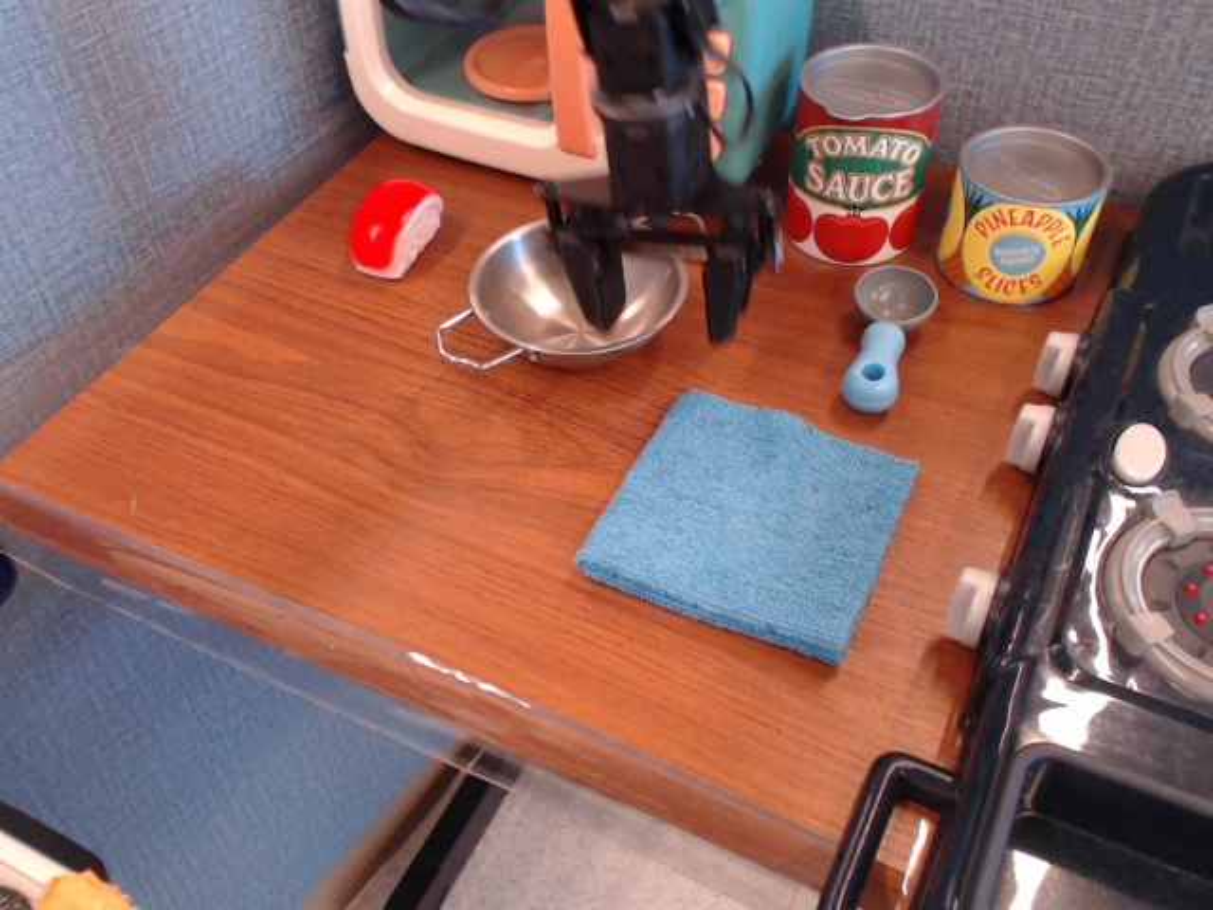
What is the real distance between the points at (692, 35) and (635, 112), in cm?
3.3
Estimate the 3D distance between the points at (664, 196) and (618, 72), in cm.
5.2
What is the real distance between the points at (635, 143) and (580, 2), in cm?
5.4
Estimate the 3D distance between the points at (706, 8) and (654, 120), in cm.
4.4
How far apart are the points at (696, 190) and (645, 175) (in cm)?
2.4
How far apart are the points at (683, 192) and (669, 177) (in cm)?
1.5
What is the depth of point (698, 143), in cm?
46.6
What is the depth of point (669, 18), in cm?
40.8
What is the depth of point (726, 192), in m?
0.456
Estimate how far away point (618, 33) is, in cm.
41.2
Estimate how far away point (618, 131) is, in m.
0.439
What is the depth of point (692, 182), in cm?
46.4
